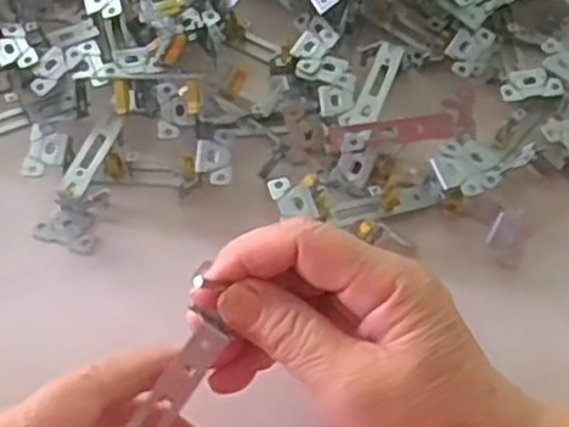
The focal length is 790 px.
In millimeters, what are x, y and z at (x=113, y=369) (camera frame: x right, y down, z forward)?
(-66, 60, 312)

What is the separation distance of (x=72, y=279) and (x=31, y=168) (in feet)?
0.20

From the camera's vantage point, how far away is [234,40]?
1.549 ft

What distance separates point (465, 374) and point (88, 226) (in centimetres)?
21.5

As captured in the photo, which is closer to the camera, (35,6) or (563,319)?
(563,319)

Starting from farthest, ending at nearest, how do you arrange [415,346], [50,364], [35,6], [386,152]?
[35,6]
[386,152]
[50,364]
[415,346]

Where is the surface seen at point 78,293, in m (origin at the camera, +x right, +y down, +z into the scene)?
(-0.102, 0.039, 0.399)

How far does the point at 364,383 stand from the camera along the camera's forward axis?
0.29 meters

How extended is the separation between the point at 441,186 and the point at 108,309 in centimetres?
17.7

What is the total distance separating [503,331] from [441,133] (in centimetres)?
10.6

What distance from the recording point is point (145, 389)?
0.32 m

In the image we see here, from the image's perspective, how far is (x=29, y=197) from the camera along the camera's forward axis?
0.42 metres

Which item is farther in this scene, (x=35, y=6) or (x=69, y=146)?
(x=35, y=6)

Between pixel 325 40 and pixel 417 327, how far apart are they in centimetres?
20.4

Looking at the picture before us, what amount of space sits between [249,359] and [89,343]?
0.09 metres

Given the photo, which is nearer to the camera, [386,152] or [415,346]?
[415,346]

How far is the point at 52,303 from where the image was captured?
39.7 cm

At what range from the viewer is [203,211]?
415 millimetres

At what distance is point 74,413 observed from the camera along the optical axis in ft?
0.97

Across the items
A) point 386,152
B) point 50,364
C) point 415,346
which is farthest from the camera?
point 386,152

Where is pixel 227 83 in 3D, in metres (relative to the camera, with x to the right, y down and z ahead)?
(-0.031, -0.072, 0.433)

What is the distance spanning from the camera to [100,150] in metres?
0.41

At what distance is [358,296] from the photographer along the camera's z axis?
30.4 cm
